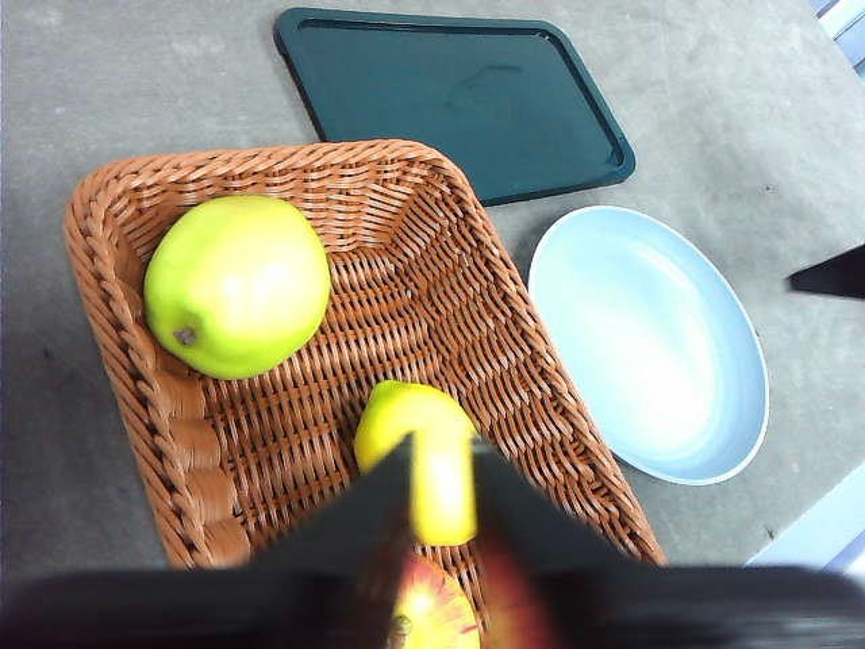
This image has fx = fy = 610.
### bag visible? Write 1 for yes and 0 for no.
0

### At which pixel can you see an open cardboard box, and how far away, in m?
not visible

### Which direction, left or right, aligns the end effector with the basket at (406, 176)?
left

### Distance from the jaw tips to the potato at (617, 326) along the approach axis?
not found

